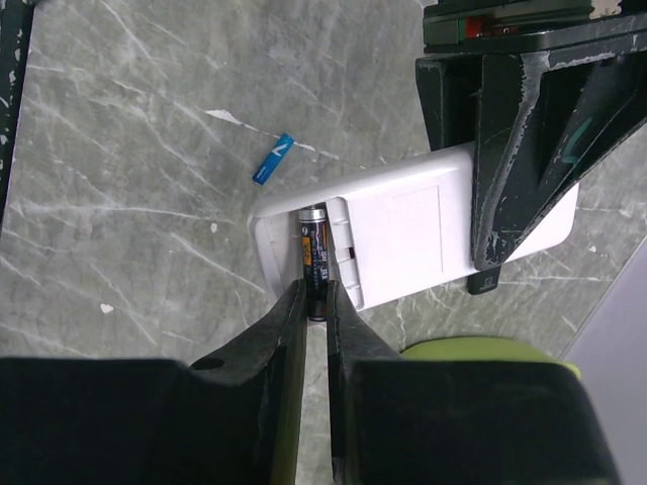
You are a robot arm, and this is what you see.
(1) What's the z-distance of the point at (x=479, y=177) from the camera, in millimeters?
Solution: 139 millimeters
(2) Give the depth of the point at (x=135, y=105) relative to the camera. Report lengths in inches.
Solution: 10.2 inches
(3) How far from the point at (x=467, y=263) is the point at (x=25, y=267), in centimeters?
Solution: 29.6 centimeters
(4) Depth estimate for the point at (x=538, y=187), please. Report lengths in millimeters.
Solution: 144 millimeters
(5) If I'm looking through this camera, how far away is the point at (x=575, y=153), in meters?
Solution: 0.143 meters
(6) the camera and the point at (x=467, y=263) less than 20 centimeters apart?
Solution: yep
